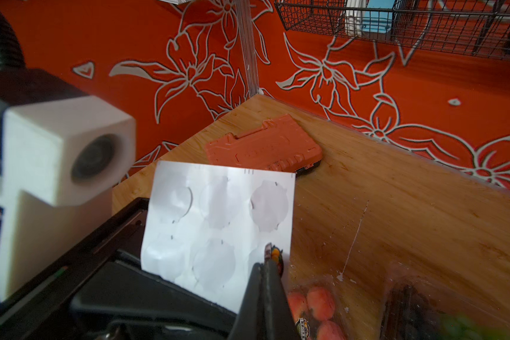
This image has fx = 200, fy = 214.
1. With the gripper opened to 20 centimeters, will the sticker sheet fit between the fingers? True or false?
True
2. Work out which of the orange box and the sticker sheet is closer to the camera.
The sticker sheet
